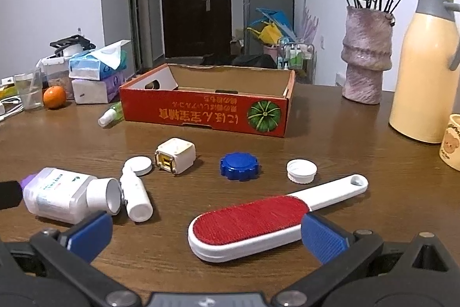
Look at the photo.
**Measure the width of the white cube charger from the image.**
My estimate is 2.2 inches.

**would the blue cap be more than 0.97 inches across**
yes

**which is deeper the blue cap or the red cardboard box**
The red cardboard box is the more distant one.

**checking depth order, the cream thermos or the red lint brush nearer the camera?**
The nearer one is the red lint brush.

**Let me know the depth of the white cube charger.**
15.5 inches.

